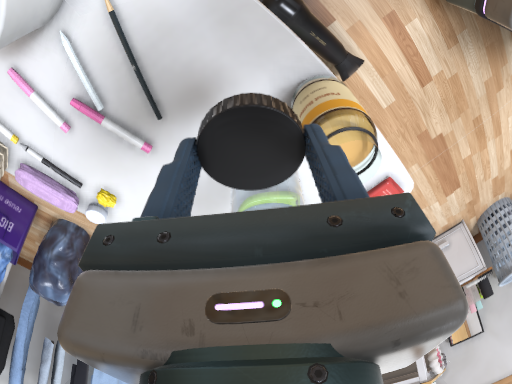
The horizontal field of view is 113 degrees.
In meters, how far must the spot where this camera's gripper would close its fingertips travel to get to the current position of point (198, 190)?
0.27

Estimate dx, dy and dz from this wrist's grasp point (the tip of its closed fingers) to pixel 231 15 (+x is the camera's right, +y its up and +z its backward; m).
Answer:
(-0.022, 0.152, -0.065)

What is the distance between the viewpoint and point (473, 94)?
592 mm

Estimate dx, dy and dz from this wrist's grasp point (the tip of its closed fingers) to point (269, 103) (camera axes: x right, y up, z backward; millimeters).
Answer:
(10, 17, 28)

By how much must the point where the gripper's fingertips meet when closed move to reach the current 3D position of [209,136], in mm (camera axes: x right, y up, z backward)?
(-23, 1, 18)

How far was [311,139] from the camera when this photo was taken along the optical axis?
0.450 feet

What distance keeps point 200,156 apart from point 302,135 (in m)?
0.06

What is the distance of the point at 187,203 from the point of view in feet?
0.42

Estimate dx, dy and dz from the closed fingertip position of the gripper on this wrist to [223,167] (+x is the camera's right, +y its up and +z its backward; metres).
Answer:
(-0.017, -0.015, 0.000)

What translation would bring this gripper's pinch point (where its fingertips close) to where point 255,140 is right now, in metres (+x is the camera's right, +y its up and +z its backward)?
(0.003, -0.001, 0.014)

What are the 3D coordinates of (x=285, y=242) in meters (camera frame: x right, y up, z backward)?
(0.008, -0.013, -0.068)

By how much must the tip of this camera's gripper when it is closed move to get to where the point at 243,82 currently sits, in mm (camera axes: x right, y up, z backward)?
(-12, 98, -126)

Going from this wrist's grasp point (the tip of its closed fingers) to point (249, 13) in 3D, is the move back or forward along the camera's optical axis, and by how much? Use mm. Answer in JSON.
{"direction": "forward", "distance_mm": 65}

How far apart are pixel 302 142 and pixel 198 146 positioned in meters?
0.06

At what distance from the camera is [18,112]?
269 millimetres

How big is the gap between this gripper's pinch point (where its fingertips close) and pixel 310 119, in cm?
10.3

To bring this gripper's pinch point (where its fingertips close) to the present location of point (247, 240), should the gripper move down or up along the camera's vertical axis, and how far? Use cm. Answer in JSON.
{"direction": "down", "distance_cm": 4.3}

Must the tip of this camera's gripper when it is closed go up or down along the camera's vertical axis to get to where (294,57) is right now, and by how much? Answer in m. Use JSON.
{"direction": "up", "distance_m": 0.121}

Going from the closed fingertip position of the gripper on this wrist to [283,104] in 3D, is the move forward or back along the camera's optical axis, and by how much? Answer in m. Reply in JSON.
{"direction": "back", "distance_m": 0.019}

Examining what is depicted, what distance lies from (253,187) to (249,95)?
0.06 meters
